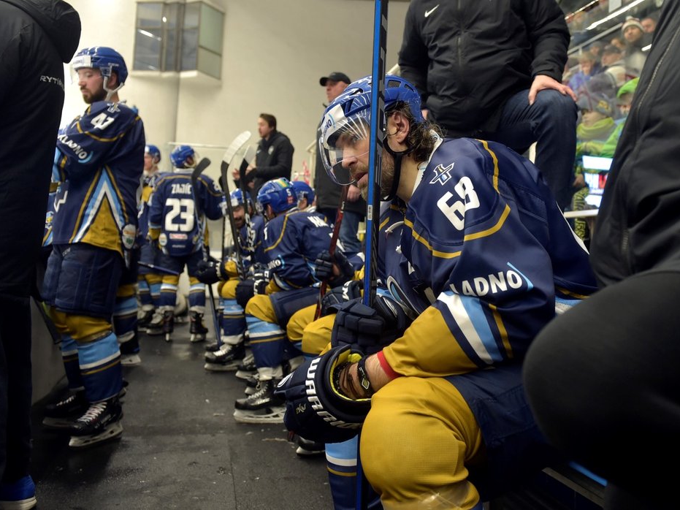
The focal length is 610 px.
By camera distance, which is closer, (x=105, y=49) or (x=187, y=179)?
(x=105, y=49)

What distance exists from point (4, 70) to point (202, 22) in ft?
46.7

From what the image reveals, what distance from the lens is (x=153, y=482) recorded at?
269 cm

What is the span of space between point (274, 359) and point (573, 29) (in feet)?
9.95

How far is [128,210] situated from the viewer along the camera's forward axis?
3374 millimetres

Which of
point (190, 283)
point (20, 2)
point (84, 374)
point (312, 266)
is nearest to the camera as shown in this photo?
point (20, 2)

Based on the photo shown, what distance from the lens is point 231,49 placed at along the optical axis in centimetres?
1551

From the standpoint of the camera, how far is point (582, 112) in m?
4.00

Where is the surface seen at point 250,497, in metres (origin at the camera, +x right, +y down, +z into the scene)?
(-0.37, 1.01, 2.57)

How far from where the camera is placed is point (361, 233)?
5918mm

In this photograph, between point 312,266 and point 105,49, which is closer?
point 105,49

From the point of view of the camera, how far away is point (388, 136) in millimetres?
1832

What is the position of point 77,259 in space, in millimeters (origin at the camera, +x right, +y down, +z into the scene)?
(-1315, 20, 3099)

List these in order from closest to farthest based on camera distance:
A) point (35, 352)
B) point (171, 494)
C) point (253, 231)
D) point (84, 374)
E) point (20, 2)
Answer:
point (20, 2) < point (171, 494) < point (84, 374) < point (35, 352) < point (253, 231)

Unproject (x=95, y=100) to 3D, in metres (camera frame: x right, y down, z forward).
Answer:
(-1.33, -0.84, 3.37)

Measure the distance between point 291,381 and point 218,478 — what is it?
132 centimetres

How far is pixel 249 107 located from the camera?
50.8ft

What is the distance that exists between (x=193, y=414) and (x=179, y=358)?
1851mm

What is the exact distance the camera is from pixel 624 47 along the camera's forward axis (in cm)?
377

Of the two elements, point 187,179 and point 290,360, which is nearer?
point 290,360

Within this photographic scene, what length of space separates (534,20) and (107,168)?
226cm

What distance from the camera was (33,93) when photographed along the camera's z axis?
2128 mm

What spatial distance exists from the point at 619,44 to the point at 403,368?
10.8 feet
